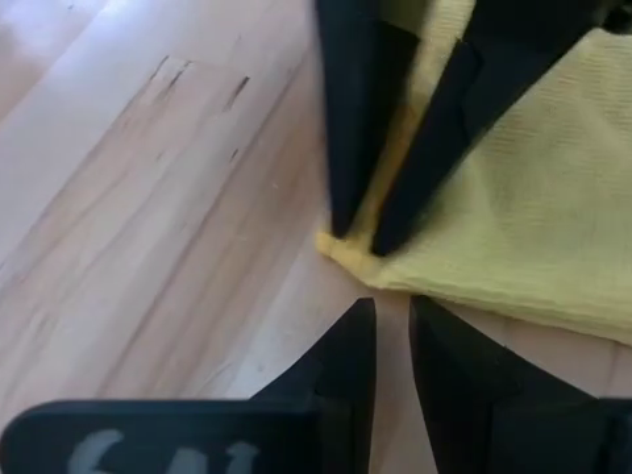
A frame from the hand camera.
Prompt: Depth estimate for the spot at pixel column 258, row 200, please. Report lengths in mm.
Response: about 140 millimetres

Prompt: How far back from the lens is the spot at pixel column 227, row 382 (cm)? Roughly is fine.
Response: about 12 centimetres

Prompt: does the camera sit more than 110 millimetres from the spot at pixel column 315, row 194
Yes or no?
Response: yes

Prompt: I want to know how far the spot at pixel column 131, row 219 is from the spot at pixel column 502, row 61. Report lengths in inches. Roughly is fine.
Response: about 5 inches

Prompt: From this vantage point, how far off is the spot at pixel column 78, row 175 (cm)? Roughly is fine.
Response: about 16 centimetres

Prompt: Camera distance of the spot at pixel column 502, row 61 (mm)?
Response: about 81 millimetres

